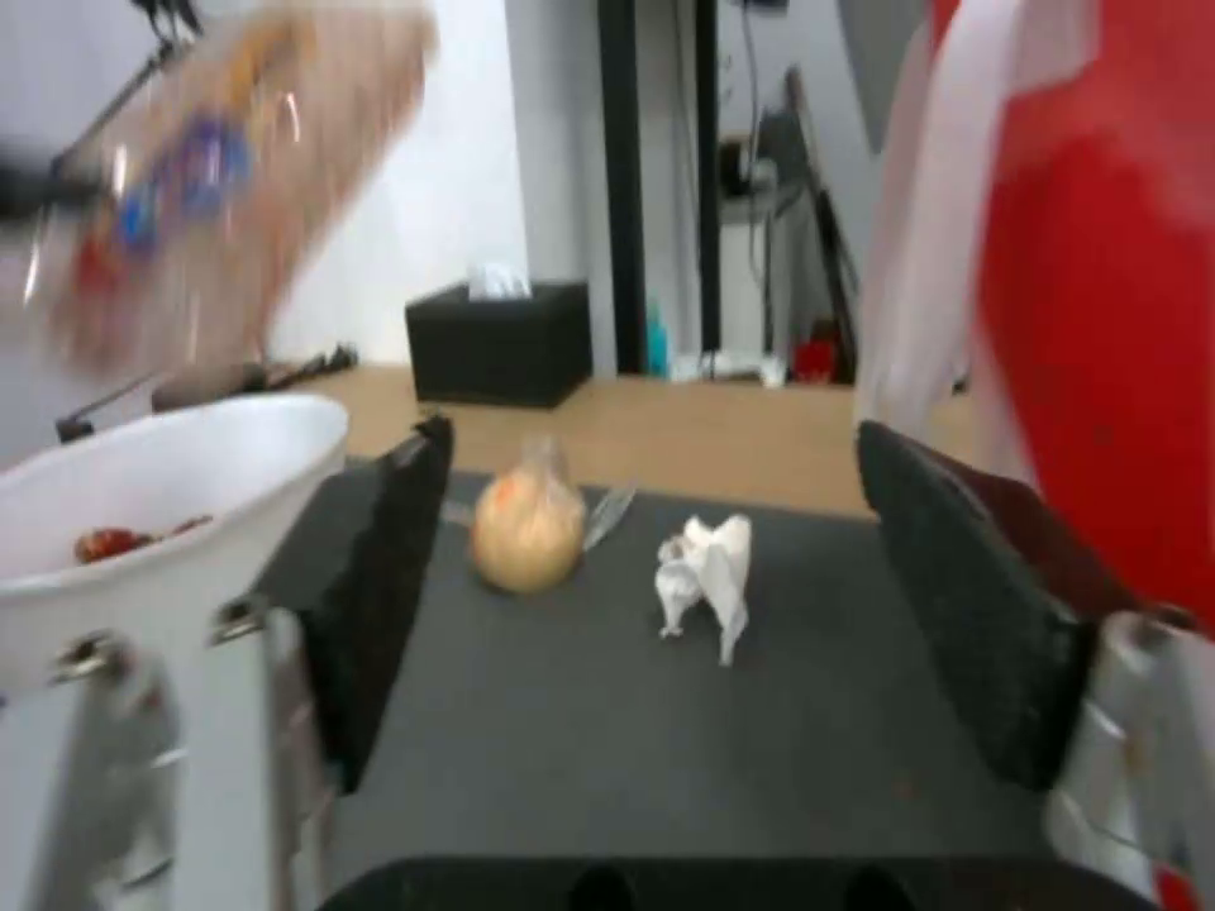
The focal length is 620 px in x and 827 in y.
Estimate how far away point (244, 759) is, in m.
0.062
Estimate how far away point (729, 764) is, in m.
0.301
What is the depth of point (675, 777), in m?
0.299
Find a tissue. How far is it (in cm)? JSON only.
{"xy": [705, 575], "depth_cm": 37.8}
